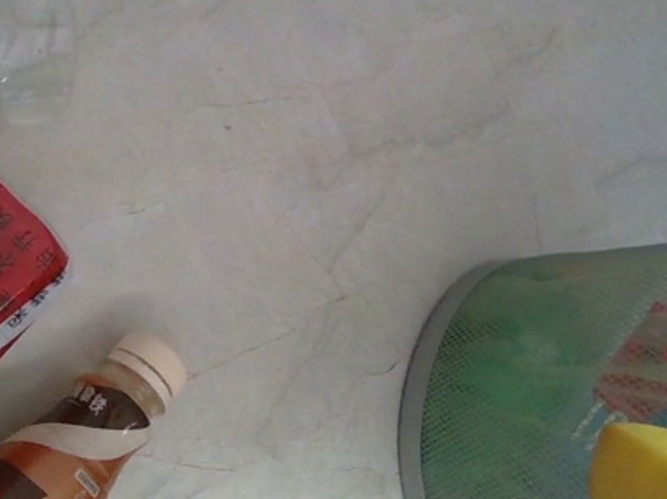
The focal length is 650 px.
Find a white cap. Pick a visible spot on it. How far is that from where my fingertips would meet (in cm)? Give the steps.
Where the fingertips would meet: pixel (277, 460), depth ≈ 9.3 cm
White cap: pixel (144, 353), depth ≈ 26.4 cm
Forward = object depth - fingertip depth = 26.4 - 9.3 = 17.1 cm
Right of the fingertips ≈ -5.3 cm
Down from the fingertips ≈ 2.1 cm
Total distance = sqrt(forward^2 + right^2 + down^2) = sqrt(17.1^2 + (-5.3)^2 + 2.1^2) = 18.0 cm
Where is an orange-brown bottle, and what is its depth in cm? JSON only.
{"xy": [41, 486], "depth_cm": 21.5}
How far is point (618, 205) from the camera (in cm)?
52.3
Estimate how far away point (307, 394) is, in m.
0.334
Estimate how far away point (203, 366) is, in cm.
30.2
